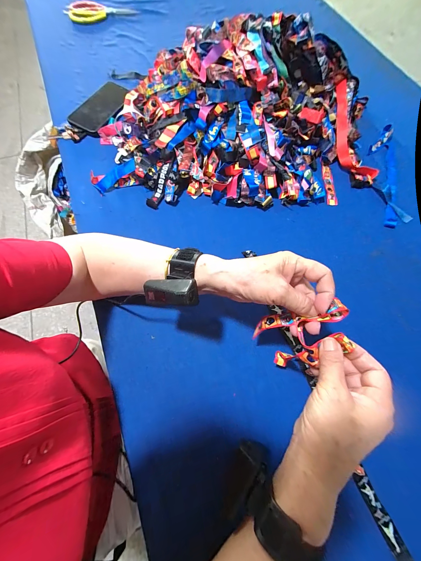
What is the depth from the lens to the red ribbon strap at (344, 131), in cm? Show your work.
Opposite edges: (336, 85), (371, 183)
Physical size across the line of sight ≈ 23.7 cm
Apparent size = √((371 - 336)² + (183 - 85)²) = 104 px
Focal length ≈ 220 px
Depth = focal length × physical size / apparent size = 220 × 23.7 / 104 = 50.1 cm
